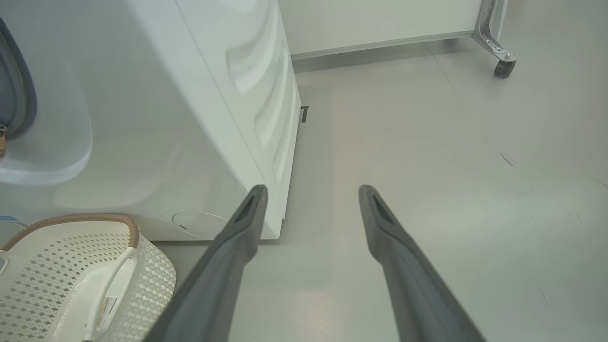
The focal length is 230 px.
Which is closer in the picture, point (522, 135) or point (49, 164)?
point (49, 164)

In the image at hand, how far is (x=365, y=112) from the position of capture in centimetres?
71.4

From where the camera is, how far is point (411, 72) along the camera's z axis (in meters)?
0.816

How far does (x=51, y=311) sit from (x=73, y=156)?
371mm

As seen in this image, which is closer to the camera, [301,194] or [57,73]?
[57,73]

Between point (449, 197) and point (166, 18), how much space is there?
518mm

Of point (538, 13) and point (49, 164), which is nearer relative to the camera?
point (49, 164)

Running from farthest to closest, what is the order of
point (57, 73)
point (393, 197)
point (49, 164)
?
point (393, 197) → point (49, 164) → point (57, 73)

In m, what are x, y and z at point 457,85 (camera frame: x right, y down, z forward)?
(0.487, -0.326, 0.715)

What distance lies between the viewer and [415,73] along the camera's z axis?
811 mm

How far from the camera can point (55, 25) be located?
0.536 feet

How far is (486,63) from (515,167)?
0.505m

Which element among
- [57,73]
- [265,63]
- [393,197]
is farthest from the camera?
[393,197]

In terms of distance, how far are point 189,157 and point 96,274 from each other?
454mm

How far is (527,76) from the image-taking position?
2.224ft

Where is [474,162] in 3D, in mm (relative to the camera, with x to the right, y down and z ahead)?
(383, -59, 509)

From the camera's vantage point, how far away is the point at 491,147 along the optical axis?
0.527m

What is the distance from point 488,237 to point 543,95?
524 mm

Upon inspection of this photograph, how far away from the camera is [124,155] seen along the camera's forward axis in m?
0.271

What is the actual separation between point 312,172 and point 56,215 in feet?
1.710

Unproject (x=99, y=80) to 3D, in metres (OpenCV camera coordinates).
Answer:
(-0.176, -0.095, 0.198)

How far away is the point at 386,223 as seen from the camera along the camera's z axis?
0.295 ft

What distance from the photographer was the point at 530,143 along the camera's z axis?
0.511m
